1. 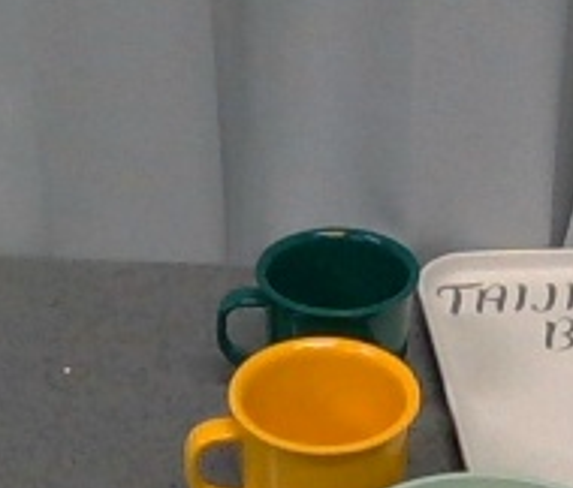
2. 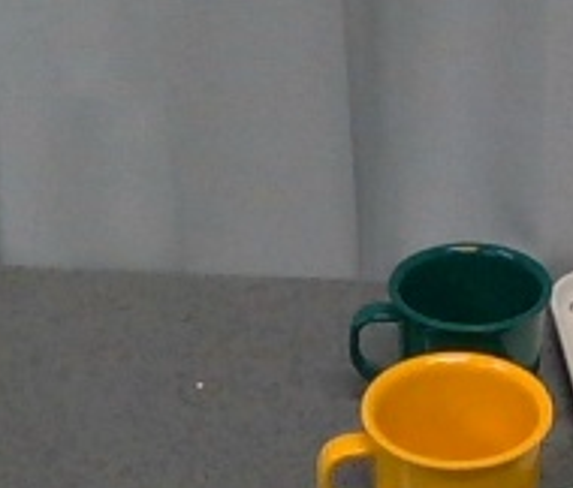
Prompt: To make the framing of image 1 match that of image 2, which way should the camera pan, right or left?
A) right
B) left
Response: B

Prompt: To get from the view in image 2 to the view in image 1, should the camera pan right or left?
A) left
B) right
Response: B

